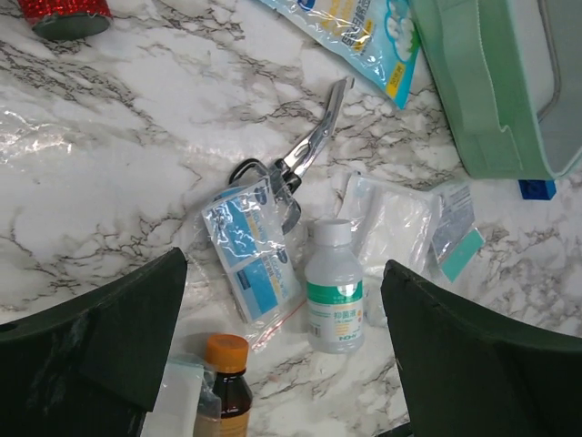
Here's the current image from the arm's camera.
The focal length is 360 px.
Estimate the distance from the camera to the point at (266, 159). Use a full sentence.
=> The estimated depth of the point at (266, 159) from the camera is 26.8 cm.
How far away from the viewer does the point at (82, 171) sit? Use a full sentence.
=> The point at (82, 171) is at a depth of 20.7 cm.
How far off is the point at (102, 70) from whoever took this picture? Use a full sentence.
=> Seen from the camera, the point at (102, 70) lies at a depth of 20.7 cm.
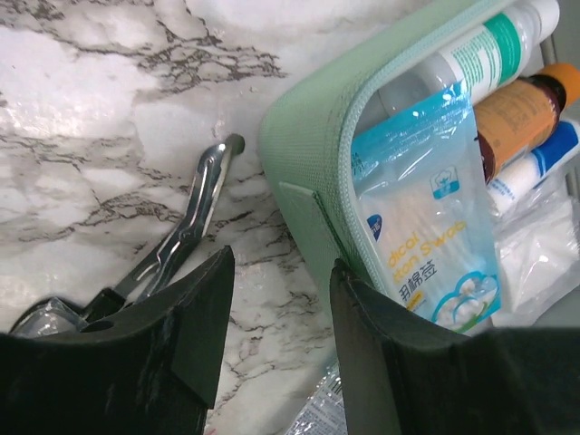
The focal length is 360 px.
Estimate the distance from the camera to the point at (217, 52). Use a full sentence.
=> The estimated depth of the point at (217, 52) from the camera is 16.8 cm.
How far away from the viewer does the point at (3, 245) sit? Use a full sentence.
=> The point at (3, 245) is at a depth of 15.1 cm.
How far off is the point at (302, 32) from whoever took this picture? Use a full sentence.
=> Seen from the camera, the point at (302, 32) lies at a depth of 18.2 cm.
